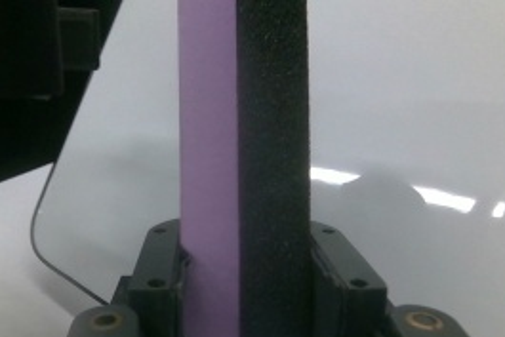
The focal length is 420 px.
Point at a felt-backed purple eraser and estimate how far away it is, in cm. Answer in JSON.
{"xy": [241, 35], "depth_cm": 7.6}
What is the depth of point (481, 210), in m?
0.15
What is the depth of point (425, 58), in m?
0.17
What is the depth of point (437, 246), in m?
0.15
